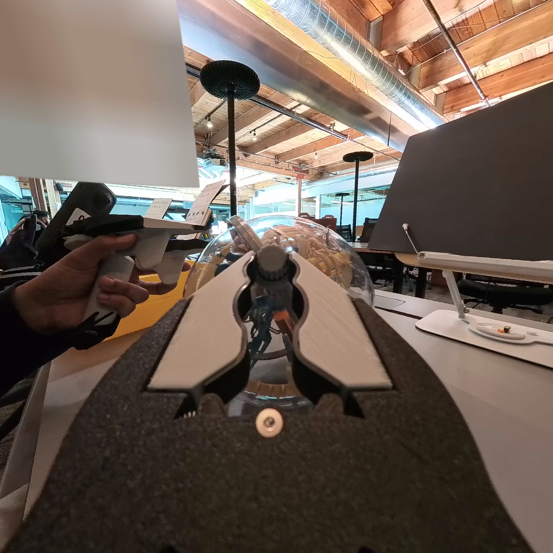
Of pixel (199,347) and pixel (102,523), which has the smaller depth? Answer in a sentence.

That's pixel (102,523).

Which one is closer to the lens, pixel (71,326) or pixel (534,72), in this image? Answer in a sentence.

Pixel (71,326) is closest.

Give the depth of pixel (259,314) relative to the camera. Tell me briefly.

Approximately 0.159 m.

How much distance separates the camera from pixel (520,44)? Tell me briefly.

Looks like 2.839 m.

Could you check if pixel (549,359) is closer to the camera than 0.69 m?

yes

